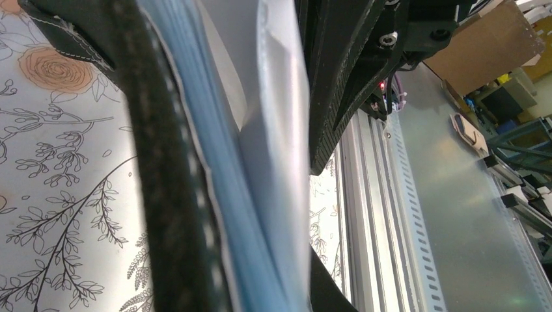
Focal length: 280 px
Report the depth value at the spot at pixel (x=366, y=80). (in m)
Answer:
0.114m
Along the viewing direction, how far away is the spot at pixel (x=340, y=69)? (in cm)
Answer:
8.5cm
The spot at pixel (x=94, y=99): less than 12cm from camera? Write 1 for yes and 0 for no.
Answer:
0
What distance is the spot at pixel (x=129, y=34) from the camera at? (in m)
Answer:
0.060m
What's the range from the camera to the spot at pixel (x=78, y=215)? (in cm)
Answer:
15.8cm
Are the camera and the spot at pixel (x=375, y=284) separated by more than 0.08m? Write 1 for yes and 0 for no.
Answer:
0
